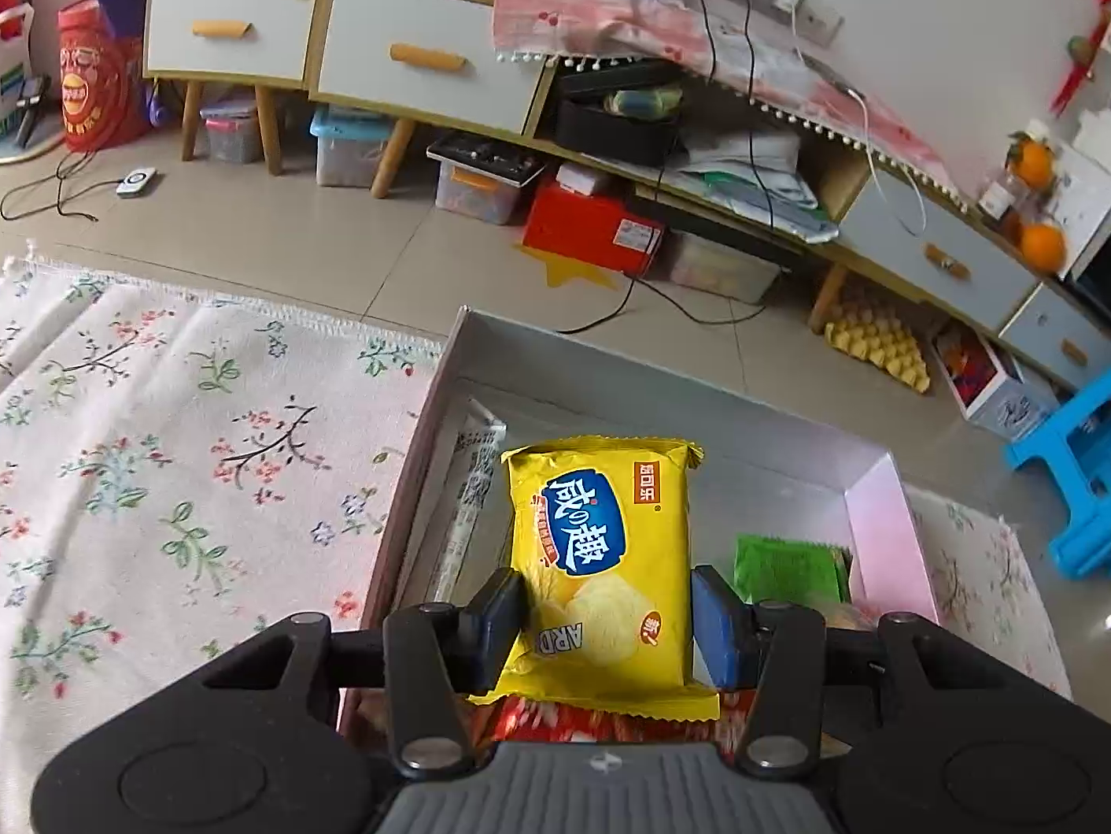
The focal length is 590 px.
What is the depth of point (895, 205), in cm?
83.5
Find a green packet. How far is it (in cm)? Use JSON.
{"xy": [790, 568], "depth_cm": 22.7}
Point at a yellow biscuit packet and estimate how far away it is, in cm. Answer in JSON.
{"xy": [601, 564], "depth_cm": 14.1}
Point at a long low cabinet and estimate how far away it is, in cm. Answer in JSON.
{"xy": [420, 60], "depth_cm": 69.7}
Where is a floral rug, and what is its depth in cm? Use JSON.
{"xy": [153, 461], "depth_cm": 19.2}
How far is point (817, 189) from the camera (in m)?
0.942
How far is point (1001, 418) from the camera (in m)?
1.135
